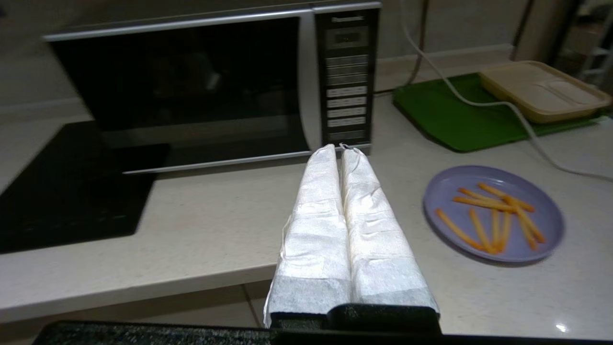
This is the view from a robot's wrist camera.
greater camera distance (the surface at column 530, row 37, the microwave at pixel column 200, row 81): The surface at column 530, row 37.
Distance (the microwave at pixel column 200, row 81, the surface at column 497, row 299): 52.5cm.
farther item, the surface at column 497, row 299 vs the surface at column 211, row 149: The surface at column 211, row 149.
